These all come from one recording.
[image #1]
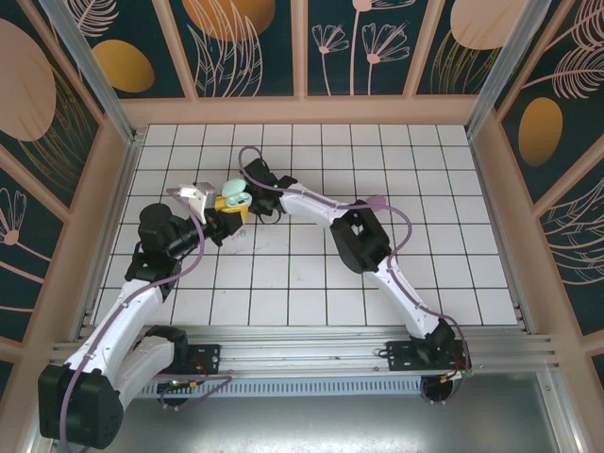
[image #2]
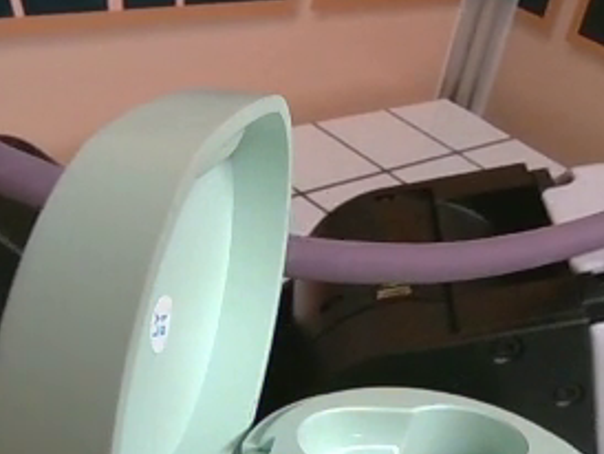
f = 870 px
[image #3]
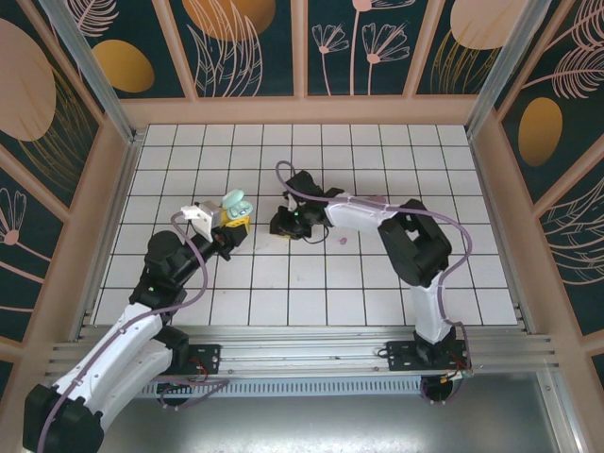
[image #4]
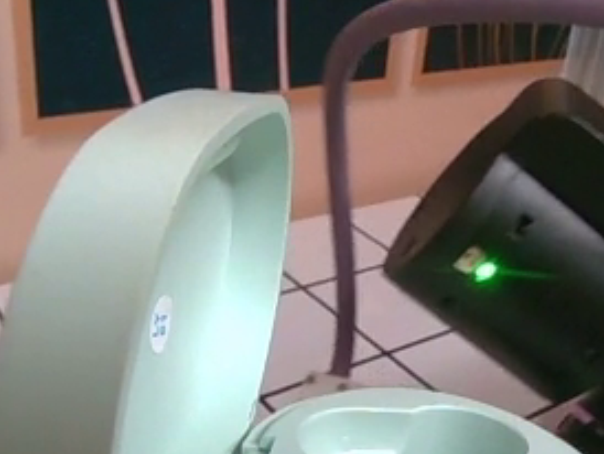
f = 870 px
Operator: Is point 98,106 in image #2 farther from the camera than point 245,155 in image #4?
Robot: yes
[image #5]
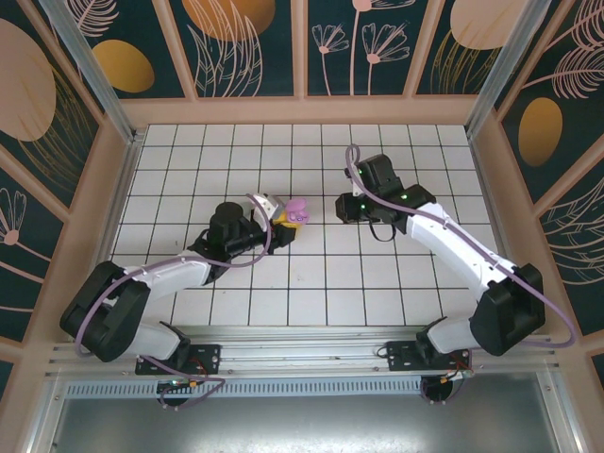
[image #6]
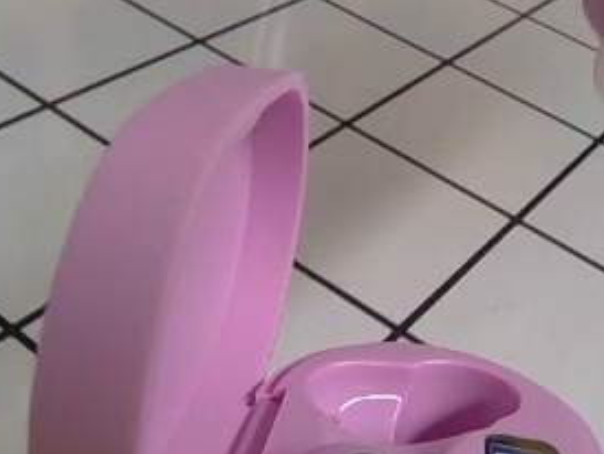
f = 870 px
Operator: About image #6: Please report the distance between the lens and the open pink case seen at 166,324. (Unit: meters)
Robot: approx. 0.057 metres
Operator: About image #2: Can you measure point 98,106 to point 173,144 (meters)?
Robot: approx. 0.626 metres
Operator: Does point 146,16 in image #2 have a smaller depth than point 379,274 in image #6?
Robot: no
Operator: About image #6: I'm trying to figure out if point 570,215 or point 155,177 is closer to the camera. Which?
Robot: point 155,177
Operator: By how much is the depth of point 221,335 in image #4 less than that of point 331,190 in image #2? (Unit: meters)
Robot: 0.611 metres
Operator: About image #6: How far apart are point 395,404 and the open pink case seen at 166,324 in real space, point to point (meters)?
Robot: approx. 0.054 metres
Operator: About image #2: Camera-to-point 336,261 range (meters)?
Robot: approx. 0.156 metres
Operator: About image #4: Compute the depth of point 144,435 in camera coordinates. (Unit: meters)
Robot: approx. 0.083 metres
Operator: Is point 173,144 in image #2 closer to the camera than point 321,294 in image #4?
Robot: yes
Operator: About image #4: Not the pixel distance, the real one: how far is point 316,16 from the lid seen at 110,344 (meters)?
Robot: approx. 0.677 metres
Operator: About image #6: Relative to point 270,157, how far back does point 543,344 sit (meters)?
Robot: approx. 0.240 metres
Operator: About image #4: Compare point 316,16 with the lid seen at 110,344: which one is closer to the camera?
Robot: the lid seen at 110,344
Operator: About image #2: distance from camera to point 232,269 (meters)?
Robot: approx. 0.101 metres
